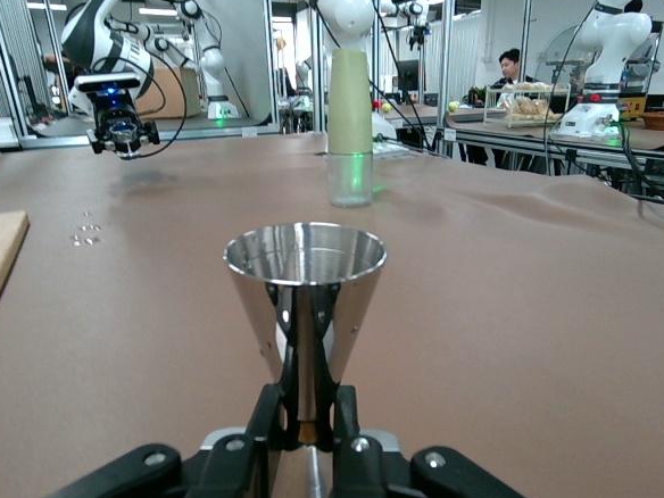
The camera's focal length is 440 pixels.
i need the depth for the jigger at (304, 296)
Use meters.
0.105 m
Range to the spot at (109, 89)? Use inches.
33.6 in
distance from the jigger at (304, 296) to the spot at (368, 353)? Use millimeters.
220 mm
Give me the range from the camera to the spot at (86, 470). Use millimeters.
222 mm
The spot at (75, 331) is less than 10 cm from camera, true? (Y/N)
N
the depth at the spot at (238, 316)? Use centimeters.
37.0 cm
